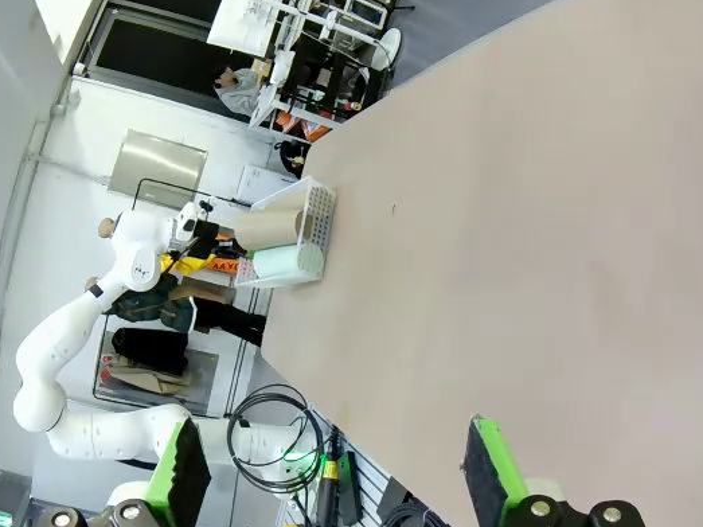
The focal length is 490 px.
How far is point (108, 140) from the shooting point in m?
3.974

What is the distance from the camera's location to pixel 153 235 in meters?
1.032

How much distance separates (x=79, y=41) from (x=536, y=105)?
452.7cm

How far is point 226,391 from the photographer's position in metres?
4.443

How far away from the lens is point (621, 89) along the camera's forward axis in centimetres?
38.3

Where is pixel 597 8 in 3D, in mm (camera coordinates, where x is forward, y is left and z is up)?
(421, -262, 272)

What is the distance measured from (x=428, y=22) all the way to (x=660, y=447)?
3049mm

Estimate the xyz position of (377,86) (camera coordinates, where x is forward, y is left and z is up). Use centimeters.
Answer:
(324.4, -18.4, 123.2)

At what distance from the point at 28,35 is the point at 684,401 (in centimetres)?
367.6

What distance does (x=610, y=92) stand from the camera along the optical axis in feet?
1.300

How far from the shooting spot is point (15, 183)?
11.070 feet

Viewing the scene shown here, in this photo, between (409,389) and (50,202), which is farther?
(50,202)

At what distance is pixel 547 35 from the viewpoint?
0.493 metres

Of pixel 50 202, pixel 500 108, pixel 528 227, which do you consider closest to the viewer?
pixel 528 227

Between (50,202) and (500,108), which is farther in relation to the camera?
(50,202)

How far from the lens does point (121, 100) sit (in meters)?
3.987

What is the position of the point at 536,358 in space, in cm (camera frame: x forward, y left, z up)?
(41.7, -17.0, -8.5)

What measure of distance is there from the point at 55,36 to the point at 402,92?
13.314 feet

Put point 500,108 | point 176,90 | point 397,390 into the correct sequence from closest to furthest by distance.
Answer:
1. point 500,108
2. point 397,390
3. point 176,90

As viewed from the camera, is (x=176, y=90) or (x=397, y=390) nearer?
(x=397, y=390)

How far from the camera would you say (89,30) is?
373.2cm

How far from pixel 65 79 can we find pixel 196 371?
3010mm

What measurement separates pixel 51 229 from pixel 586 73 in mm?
4496
